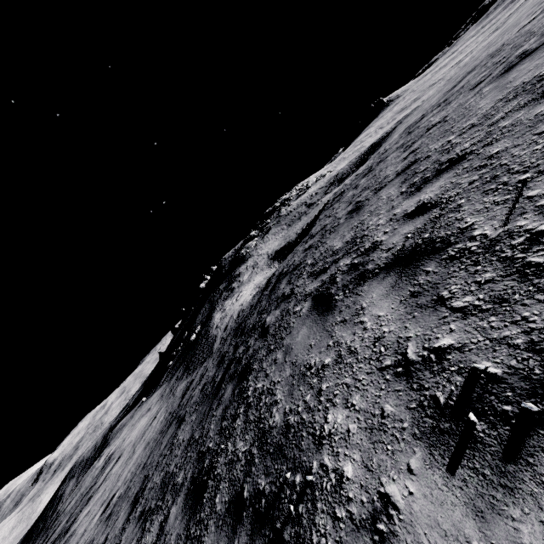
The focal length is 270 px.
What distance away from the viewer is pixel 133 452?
12.2 m

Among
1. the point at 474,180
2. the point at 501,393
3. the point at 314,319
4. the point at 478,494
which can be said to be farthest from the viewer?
the point at 314,319

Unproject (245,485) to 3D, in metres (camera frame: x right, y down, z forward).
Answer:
(-0.26, 2.11, 2.68)

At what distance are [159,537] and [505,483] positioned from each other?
4.61m

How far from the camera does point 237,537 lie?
226 centimetres

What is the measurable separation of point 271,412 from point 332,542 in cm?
178

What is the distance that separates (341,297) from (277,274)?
7.97 m

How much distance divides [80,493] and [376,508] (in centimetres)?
2242

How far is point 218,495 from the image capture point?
3.06m

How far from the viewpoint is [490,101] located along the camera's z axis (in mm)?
4785

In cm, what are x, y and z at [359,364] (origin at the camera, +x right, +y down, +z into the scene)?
(78, 82, 243)

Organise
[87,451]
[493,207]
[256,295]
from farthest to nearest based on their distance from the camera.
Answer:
[87,451], [256,295], [493,207]

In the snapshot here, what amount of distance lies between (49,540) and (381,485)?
62.4 feet

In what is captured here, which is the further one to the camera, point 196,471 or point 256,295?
point 256,295

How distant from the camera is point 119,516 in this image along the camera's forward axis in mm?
6637

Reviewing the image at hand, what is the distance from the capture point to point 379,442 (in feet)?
5.58

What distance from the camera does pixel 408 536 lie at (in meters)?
1.24

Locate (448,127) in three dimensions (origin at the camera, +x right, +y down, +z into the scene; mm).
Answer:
(3794, -3118, 5852)

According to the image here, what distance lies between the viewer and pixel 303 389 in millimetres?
2938

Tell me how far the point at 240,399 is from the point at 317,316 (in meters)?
2.03

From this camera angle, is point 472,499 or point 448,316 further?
point 448,316

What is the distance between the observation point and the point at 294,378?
3.31 meters
